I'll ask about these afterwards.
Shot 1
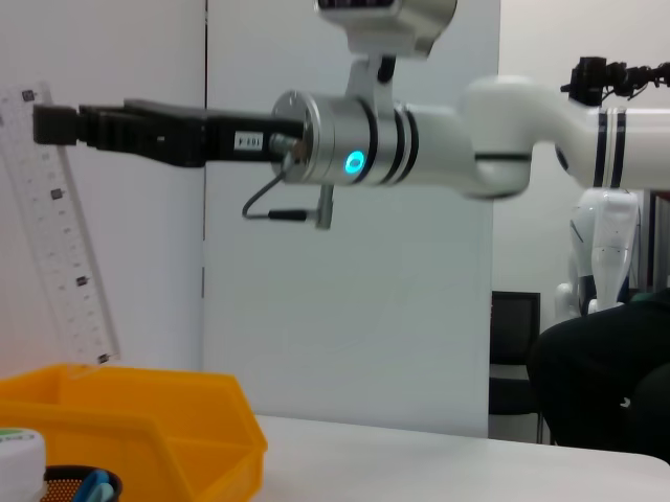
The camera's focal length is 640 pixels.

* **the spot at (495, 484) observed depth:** 65 centimetres
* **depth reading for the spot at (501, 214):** 278 centimetres
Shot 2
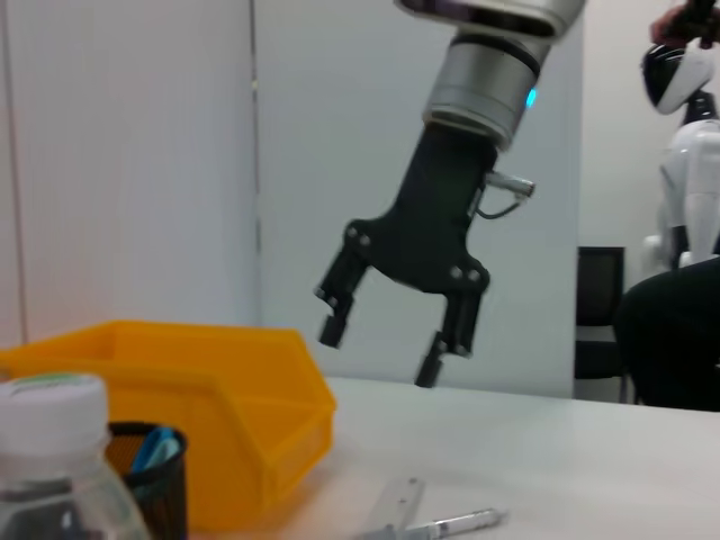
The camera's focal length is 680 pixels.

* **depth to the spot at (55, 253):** 56 centimetres
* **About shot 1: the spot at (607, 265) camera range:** 182 centimetres
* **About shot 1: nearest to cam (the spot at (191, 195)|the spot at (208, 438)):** the spot at (208, 438)
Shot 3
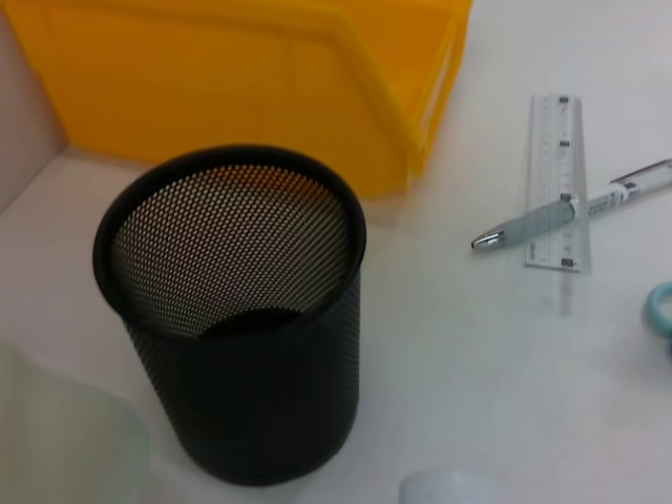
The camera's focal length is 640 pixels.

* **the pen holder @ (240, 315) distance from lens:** 28 centimetres
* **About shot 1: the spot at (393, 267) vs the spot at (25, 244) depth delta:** 26 centimetres
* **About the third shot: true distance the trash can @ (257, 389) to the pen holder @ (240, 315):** 10 centimetres
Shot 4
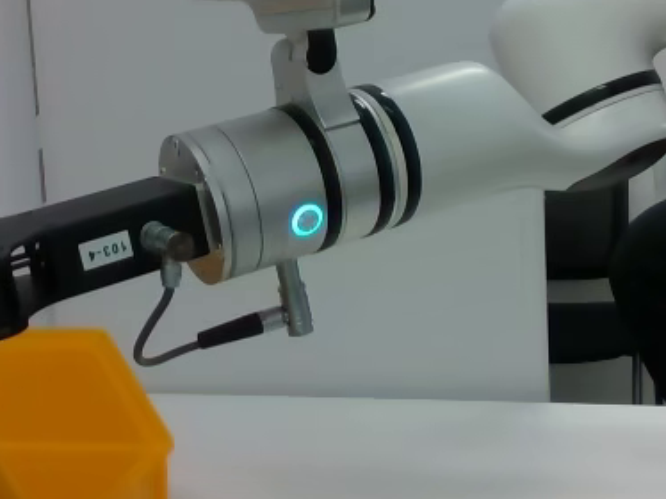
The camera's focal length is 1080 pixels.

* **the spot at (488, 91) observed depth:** 48 centimetres
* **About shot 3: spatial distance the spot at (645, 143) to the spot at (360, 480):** 26 centimetres
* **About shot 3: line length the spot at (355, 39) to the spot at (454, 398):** 15 centimetres
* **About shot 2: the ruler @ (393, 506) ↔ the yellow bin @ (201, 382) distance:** 17 centimetres
